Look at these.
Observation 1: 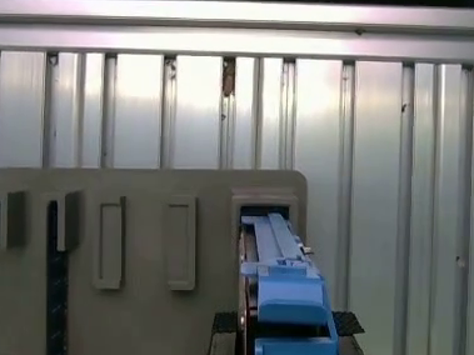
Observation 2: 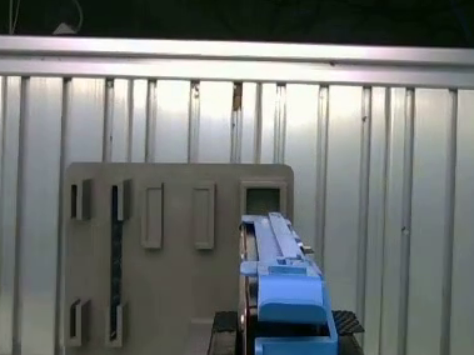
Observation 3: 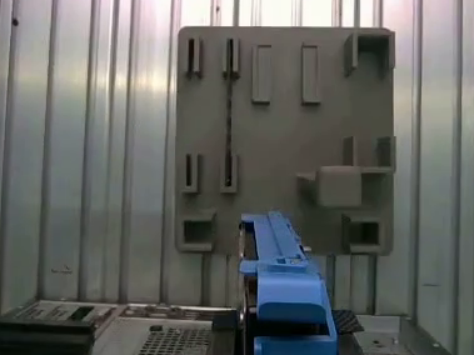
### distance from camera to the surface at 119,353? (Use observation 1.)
Roughly 0.331 metres.

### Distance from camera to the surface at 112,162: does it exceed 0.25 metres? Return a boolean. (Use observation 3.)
True

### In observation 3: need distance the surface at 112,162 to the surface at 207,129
Just about 0.098 metres.

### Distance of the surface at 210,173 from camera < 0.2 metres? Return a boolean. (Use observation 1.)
False

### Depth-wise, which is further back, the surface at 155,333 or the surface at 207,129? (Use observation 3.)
Farther: the surface at 207,129

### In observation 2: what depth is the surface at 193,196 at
Estimated at 0.449 metres.

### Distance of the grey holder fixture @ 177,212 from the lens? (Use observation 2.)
Around 0.453 metres.

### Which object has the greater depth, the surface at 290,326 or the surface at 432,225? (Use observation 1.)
It's the surface at 432,225.

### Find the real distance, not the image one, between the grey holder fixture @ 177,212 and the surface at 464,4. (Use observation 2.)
That's roughly 1.124 metres.

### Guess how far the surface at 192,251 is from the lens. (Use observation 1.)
0.316 metres from the camera.

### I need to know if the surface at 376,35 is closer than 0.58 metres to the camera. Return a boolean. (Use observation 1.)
True

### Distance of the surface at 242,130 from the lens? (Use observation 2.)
Approximately 0.457 metres.

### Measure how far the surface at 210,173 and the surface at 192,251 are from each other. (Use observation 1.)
Estimated: 0.051 metres.

